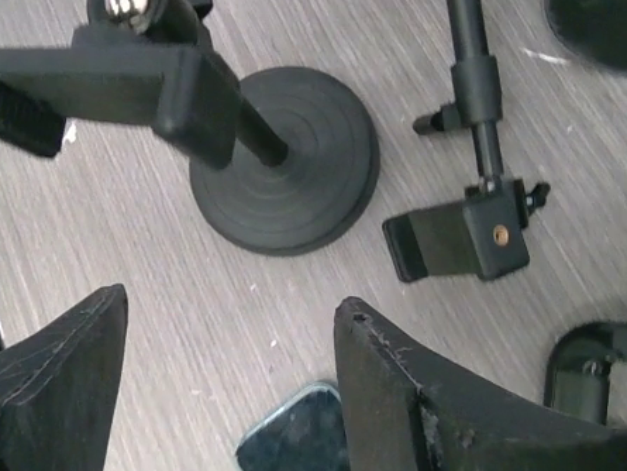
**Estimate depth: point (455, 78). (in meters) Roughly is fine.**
Roughly 0.31 meters

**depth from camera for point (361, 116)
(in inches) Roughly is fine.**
Roughly 13 inches

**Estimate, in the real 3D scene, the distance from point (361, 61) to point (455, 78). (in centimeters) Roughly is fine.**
Roughly 7 centimeters

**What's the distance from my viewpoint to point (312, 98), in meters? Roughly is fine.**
Roughly 0.35 meters

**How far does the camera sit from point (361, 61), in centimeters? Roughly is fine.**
Roughly 37 centimeters

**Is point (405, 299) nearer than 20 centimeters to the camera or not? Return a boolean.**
False

